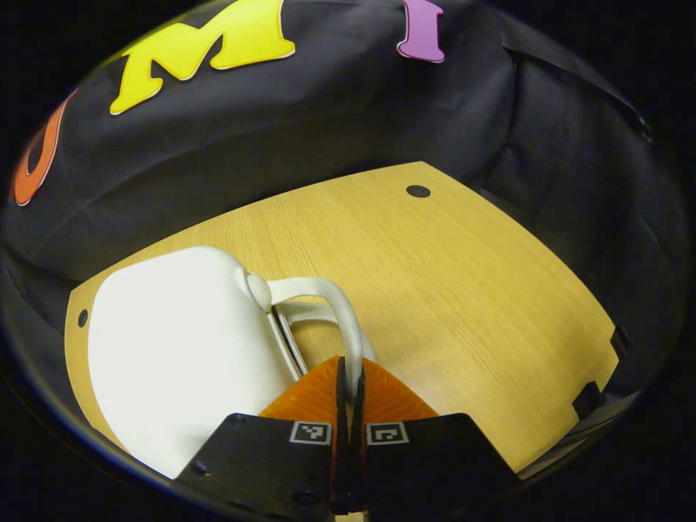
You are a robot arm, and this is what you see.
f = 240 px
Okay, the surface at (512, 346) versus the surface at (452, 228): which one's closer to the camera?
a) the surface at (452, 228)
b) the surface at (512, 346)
b

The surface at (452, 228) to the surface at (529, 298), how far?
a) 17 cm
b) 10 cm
a

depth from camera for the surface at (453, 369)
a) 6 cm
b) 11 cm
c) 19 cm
c

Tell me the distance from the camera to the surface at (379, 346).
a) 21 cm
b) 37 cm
a

